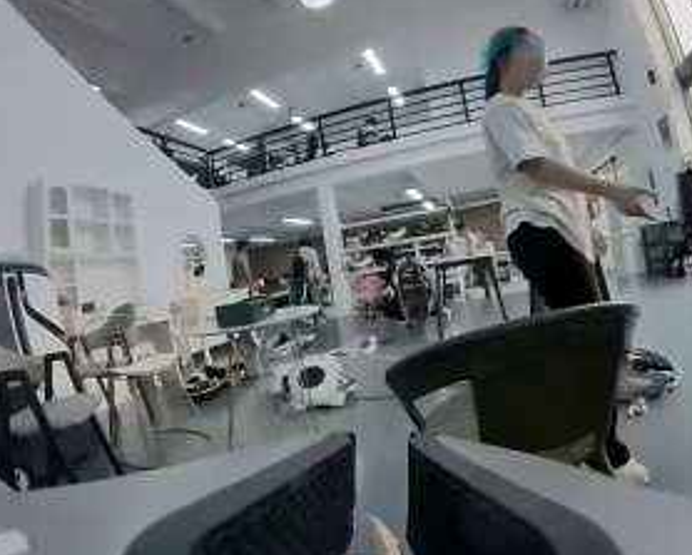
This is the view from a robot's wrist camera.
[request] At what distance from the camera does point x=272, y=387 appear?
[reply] 2.74 m
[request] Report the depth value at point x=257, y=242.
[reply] 6.09 m
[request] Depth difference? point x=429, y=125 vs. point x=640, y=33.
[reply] 2.05 m
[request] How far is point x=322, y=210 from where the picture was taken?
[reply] 5.78 m
